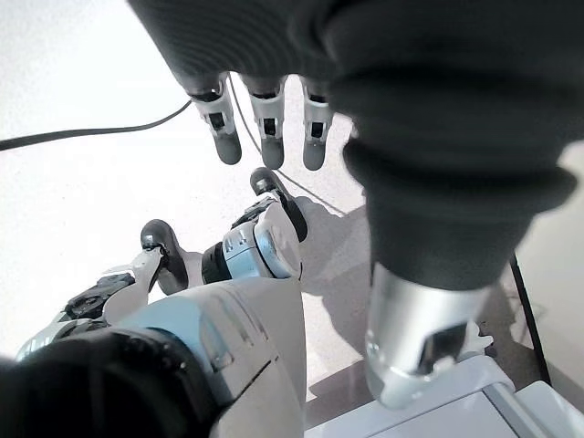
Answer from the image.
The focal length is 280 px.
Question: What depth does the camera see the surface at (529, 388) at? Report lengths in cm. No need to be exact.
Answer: Roughly 52 cm.

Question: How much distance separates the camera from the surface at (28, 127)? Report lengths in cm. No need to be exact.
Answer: Roughly 62 cm.

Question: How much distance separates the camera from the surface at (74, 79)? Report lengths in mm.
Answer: 600 mm.

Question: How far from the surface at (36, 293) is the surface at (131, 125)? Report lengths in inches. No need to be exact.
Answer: Best guess: 20 in.

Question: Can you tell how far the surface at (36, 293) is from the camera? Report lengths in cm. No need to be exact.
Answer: The depth is 73 cm.

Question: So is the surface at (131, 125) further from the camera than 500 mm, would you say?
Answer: Yes

